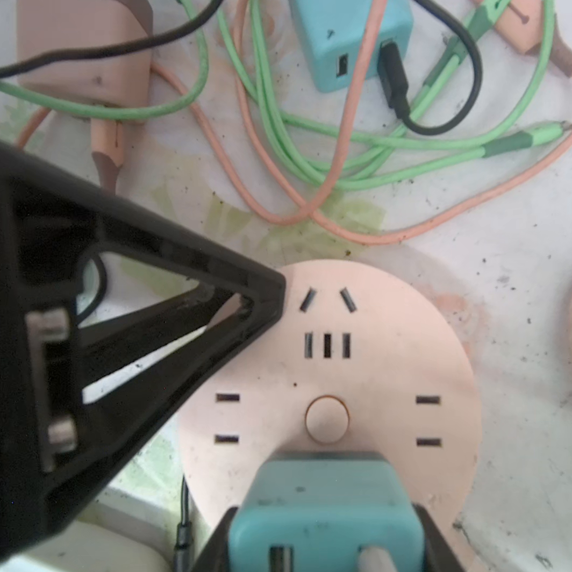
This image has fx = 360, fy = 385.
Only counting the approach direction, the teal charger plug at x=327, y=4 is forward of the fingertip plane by 10.6 cm.
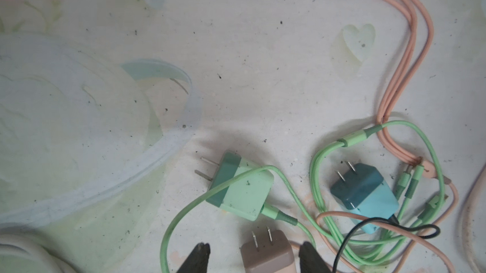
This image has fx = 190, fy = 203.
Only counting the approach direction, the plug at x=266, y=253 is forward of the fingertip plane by 4.1 cm.
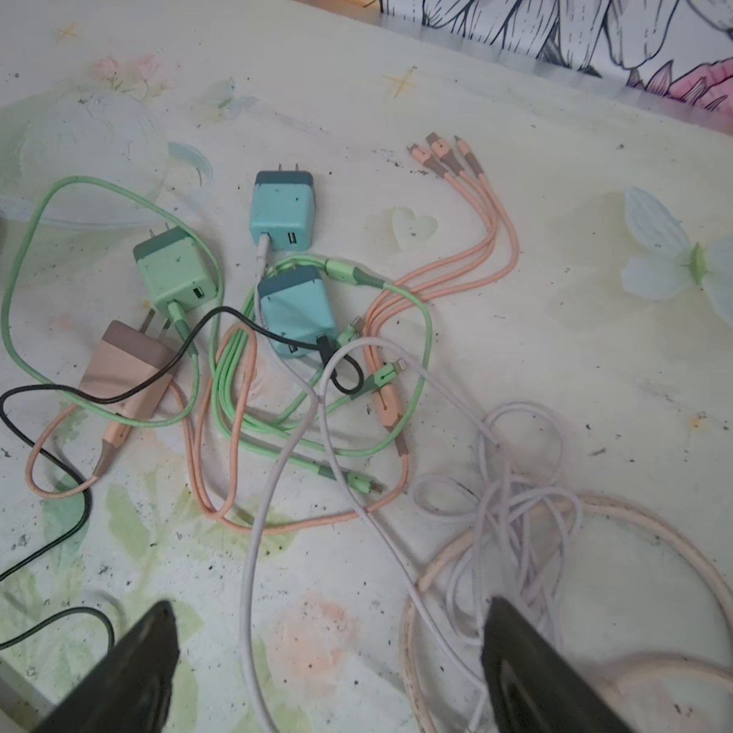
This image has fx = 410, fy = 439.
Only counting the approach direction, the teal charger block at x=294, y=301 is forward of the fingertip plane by 18.7 cm.
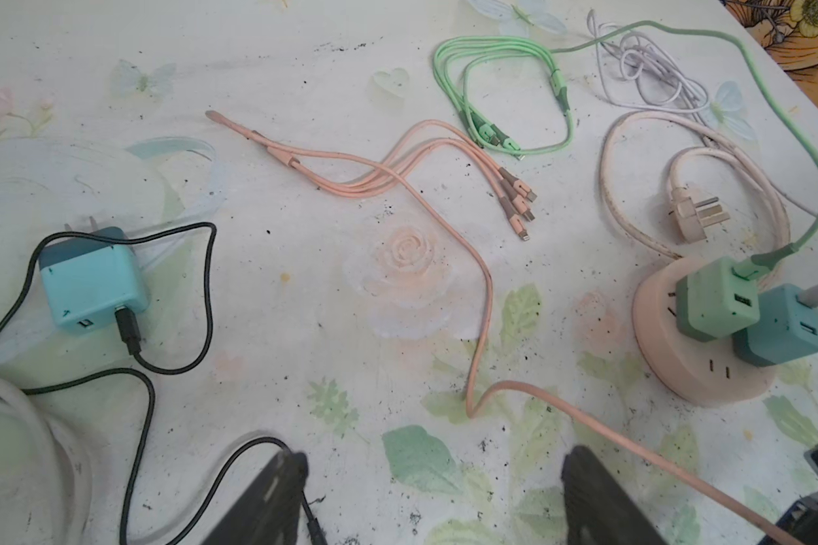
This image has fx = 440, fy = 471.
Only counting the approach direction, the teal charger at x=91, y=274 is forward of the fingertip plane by 14.7 cm.
